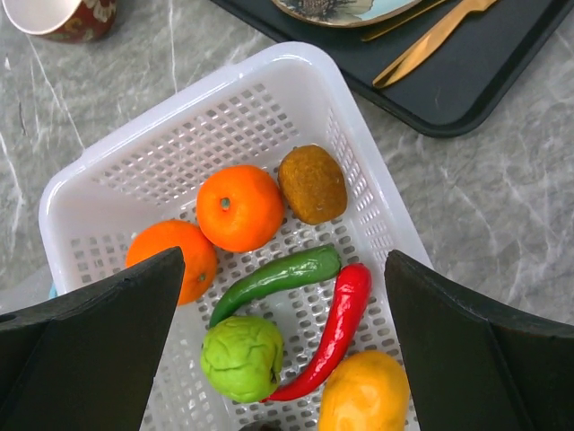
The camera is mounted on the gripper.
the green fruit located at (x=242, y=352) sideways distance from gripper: left 34 millimeters
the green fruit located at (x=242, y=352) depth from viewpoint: 271 millimeters
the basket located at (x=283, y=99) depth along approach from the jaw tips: 156 millimeters
